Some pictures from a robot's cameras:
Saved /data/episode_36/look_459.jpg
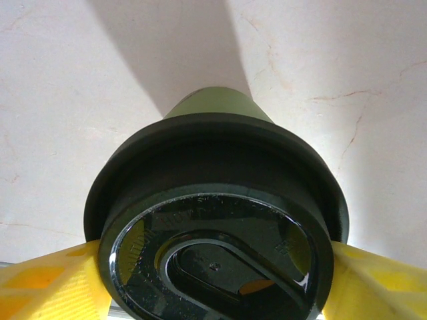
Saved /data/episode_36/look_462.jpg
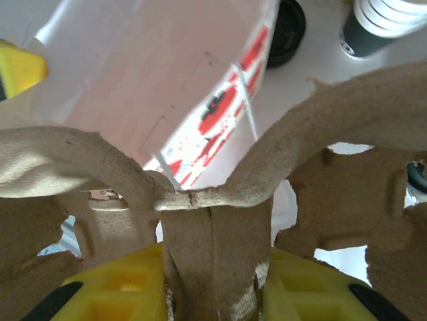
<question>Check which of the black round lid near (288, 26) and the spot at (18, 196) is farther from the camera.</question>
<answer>black round lid near (288, 26)</answer>
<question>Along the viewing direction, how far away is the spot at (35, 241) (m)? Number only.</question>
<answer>0.102</answer>
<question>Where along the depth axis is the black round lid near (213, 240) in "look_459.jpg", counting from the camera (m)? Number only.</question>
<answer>0.074</answer>
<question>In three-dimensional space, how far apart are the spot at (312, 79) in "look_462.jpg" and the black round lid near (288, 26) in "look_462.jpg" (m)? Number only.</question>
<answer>0.088</answer>
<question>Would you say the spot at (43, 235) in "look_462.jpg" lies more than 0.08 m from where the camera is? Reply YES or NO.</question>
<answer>YES</answer>
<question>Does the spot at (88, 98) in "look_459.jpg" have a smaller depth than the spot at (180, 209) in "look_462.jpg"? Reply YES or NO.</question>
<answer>NO</answer>
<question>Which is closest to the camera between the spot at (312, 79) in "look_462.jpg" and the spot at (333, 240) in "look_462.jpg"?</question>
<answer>spot at (333, 240) in "look_462.jpg"</answer>
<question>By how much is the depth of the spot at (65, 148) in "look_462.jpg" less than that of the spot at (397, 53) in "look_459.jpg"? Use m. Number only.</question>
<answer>0.098</answer>
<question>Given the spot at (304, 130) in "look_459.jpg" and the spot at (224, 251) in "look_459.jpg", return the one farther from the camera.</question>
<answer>spot at (304, 130) in "look_459.jpg"</answer>
